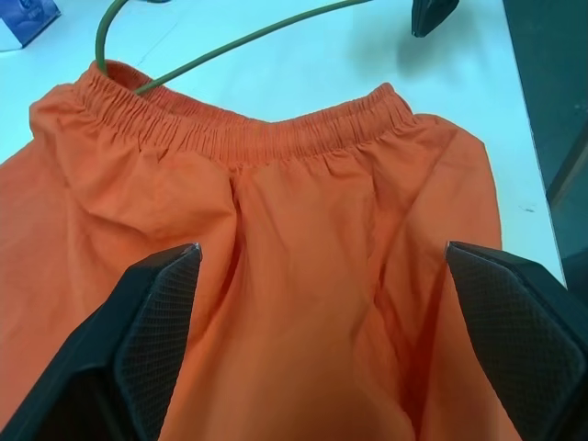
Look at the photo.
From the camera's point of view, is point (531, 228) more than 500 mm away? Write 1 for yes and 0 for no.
0

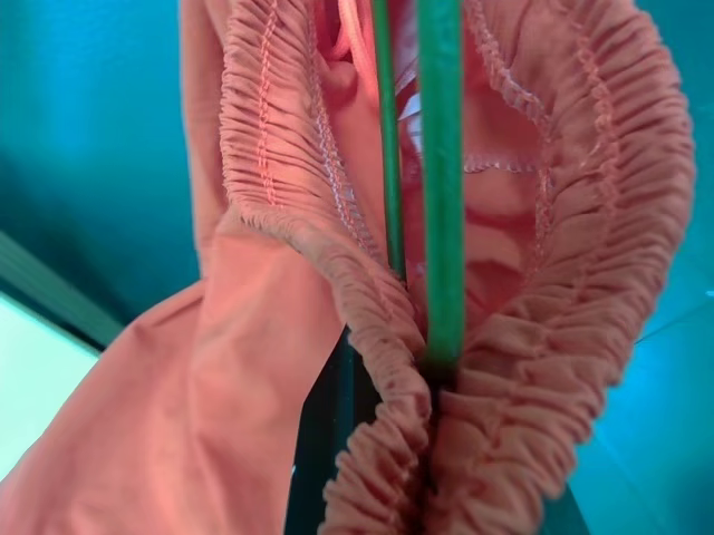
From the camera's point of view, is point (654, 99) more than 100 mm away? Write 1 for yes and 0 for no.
0

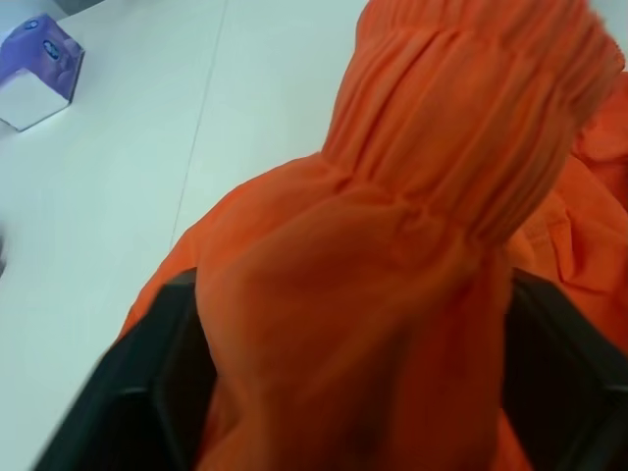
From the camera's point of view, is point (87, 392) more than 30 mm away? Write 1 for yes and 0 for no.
1

